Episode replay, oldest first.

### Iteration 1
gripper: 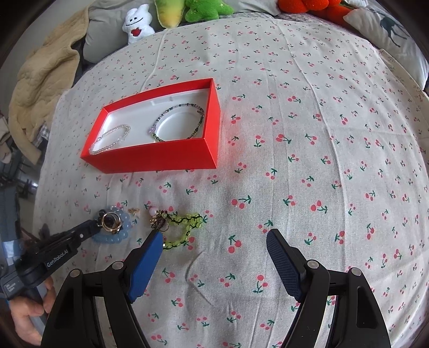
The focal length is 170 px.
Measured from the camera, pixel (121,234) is 17 cm away.

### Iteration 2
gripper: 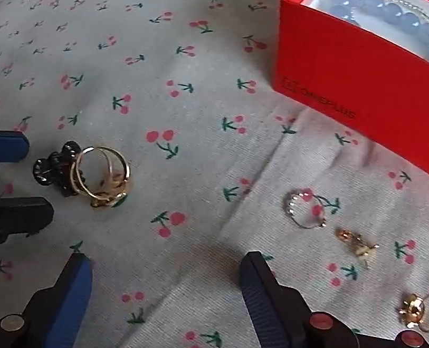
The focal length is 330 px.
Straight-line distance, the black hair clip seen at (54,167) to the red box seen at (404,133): 16 cm.
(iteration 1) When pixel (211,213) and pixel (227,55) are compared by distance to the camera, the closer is pixel (211,213).
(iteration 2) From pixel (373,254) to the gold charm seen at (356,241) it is 1 cm.

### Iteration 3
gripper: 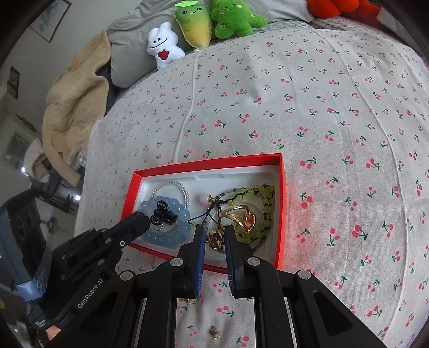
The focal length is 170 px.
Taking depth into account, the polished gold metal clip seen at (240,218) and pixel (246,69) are 25 cm apart.

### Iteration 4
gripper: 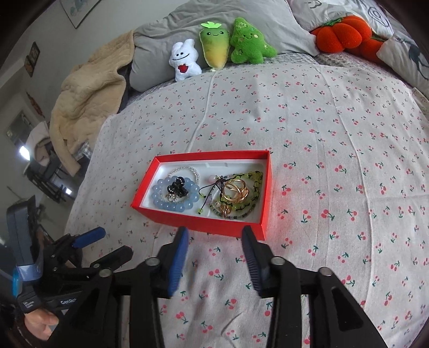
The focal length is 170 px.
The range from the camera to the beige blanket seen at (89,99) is 65 cm.
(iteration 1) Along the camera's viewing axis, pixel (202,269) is 14 cm out.
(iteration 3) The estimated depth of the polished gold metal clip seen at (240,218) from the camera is 13 cm.
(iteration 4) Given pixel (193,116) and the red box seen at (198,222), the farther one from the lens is pixel (193,116).
